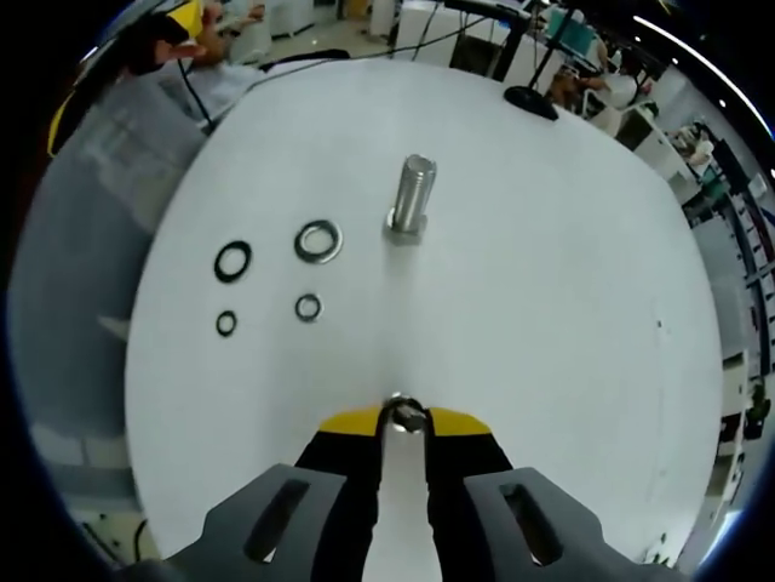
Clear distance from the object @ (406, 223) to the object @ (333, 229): 3.1 centimetres
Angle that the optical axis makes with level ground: 69°
